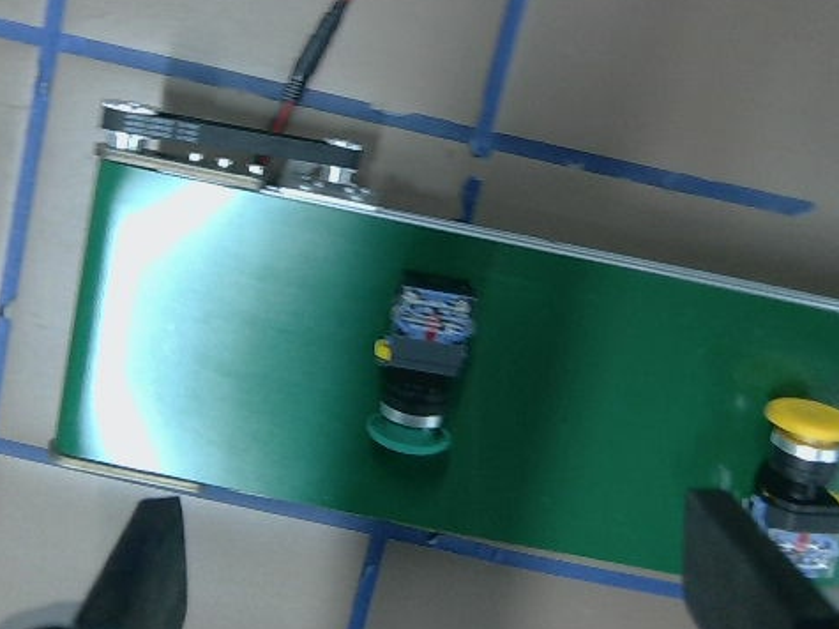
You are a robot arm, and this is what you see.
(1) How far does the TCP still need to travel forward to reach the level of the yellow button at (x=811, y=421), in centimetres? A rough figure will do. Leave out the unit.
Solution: 21
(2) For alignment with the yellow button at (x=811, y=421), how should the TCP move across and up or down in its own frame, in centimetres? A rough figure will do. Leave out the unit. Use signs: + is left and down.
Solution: -19, 6
